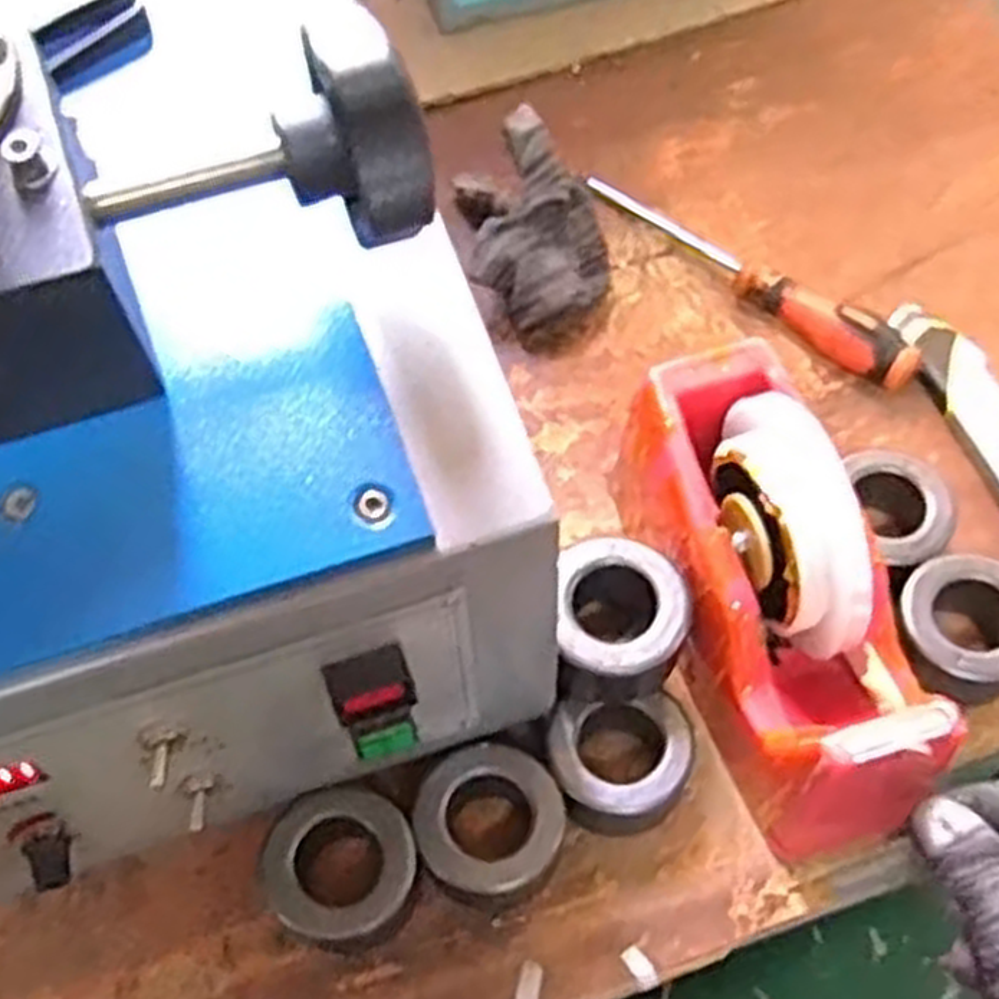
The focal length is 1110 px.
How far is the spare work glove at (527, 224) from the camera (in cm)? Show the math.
Edge pixels: (505, 118), (578, 336)
Real size parallel to the image plane ≈ 12.3 cm
Size in the image = √((578 − 505)² + (336 − 118)²) = 230 px
Distance = focal length × real size / size in the image = 1110 × 12.3 / 230 = 59.4 cm
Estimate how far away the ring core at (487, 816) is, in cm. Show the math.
Edge pixels: (489, 741), (490, 909)
Real size parallel to the image plane ≈ 7.0 cm
Size in the image = √((490 − 489)² + (909 − 741)²) = 168 px
Distance = focal length × real size / size in the image = 1110 × 7.0 / 168 = 46.2 cm
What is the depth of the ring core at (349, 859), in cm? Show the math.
Edge pixels: (338, 786), (338, 953)
Real size parallel to the image plane ≈ 6.9 cm
Size in the image = 953 − 786 = 167 px
Distance = focal length × real size / size in the image = 1110 × 6.9 / 167 = 45.9 cm
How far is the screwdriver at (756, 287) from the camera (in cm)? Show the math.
Edge pixels: (588, 188), (920, 357)
Real size parallel to the image plane ≈ 20.2 cm
Size in the image = √((920 − 588)² + (357 − 188)²) = 373 px
Distance = focal length × real size / size in the image = 1110 × 20.2 / 373 = 60.1 cm
